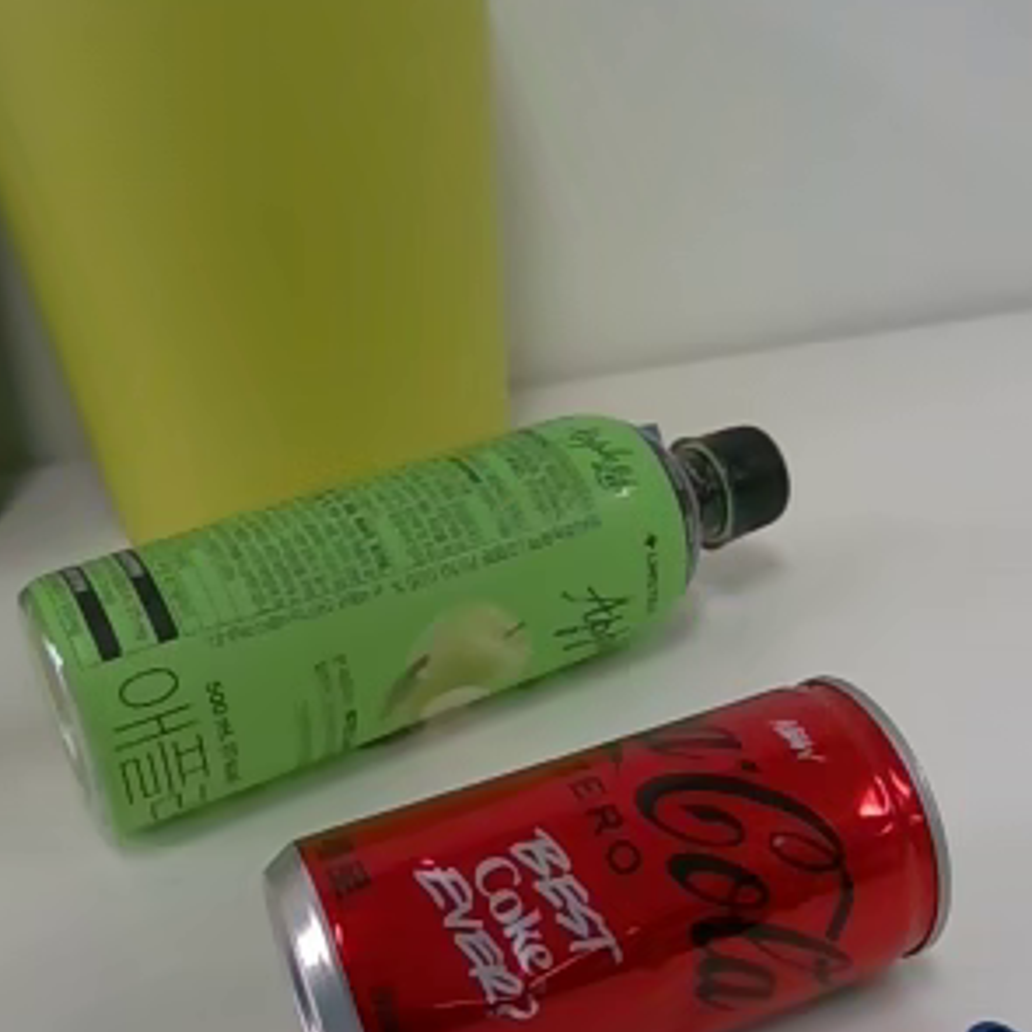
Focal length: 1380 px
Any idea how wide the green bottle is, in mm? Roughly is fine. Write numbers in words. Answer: sixty-one millimetres
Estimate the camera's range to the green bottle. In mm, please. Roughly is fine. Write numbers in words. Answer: three hundred twenty millimetres
